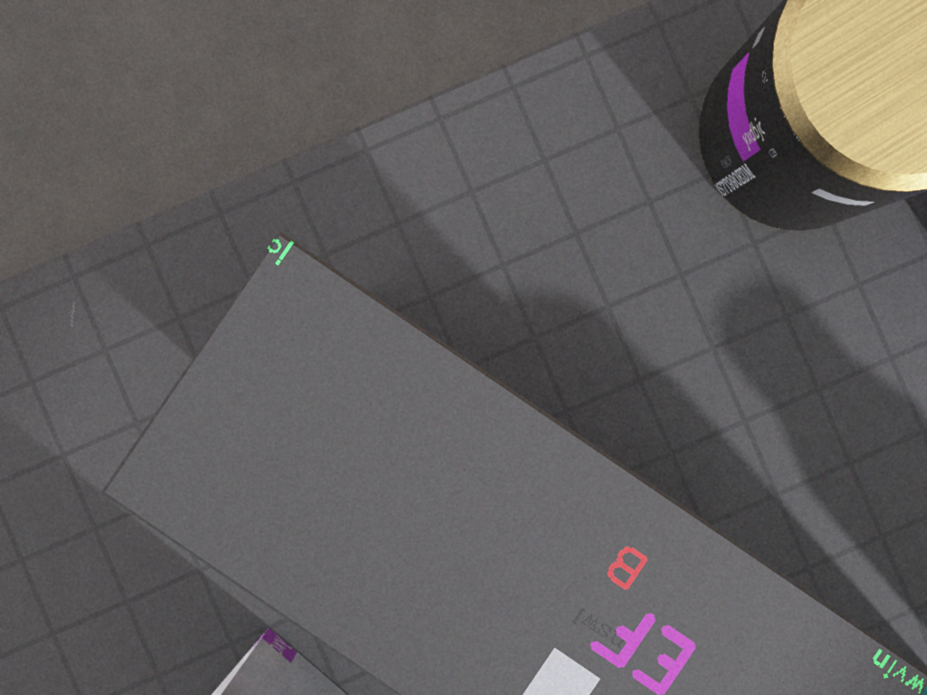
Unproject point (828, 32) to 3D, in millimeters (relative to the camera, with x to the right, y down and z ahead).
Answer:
(103, -89, 318)

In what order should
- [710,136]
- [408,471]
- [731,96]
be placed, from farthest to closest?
[710,136]
[731,96]
[408,471]

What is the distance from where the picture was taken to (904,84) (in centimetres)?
31.8

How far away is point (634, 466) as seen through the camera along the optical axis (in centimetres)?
42.7

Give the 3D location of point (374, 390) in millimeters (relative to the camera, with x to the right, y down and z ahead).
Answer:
(-18, 9, 227)

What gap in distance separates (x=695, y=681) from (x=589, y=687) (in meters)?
0.021

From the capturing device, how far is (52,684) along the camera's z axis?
427mm

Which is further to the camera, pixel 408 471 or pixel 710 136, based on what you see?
pixel 710 136

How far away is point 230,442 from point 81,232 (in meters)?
0.964

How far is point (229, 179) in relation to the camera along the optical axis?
44.19 inches

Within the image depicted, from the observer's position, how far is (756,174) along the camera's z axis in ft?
1.227

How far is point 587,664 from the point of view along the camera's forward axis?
0.743 feet

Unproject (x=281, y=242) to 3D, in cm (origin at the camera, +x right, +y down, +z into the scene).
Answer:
(-3.7, -2.1, 22.7)

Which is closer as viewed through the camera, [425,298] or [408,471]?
[408,471]

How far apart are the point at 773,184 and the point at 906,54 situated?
63mm

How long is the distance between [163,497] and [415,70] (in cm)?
94.7

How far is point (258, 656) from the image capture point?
0.391 metres

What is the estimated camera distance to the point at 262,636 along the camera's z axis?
41.1 cm

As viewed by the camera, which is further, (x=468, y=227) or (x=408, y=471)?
(x=468, y=227)

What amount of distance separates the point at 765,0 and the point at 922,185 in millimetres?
138

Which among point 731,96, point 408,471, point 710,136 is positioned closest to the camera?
point 408,471

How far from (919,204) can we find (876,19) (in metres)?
0.129

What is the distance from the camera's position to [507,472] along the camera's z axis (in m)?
0.227
